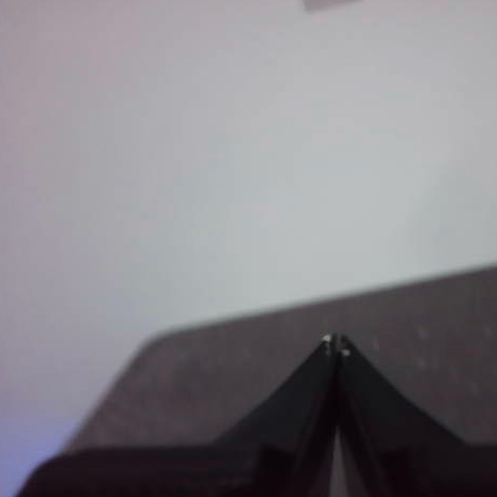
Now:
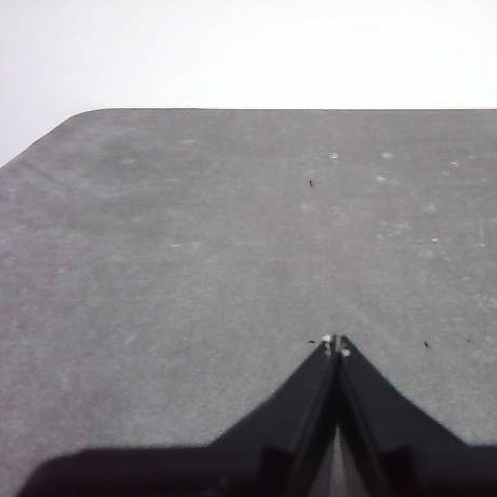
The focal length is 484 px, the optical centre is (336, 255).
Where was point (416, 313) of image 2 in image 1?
out of view
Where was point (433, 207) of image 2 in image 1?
[477, 395]
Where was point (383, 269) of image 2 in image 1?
hidden
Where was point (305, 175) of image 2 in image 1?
hidden
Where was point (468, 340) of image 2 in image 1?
out of view
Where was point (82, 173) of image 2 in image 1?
[161, 414]
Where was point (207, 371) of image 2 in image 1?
out of view
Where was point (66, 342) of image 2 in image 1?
out of view
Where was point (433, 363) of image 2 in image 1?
out of view
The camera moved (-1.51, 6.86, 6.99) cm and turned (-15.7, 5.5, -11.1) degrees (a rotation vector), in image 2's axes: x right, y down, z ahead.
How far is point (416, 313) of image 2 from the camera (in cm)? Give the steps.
In image 1: out of view, so can't triangulate
Depth by eye ≈ 33.3 cm
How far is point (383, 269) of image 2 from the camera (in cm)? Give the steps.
In image 1: hidden, so can't triangulate
Depth by eye ≈ 37.8 cm
